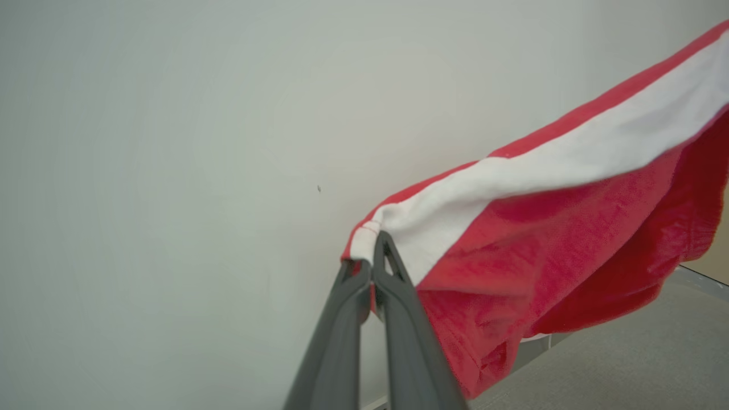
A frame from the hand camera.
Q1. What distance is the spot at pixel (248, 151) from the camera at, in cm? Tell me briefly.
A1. 27.2 centimetres, roughly.

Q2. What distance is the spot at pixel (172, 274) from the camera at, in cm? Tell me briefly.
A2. 28.7 centimetres, roughly.

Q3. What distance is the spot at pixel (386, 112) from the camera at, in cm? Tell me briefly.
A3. 30.8 centimetres, roughly.

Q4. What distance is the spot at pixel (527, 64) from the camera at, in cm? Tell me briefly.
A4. 35.3 centimetres, roughly.

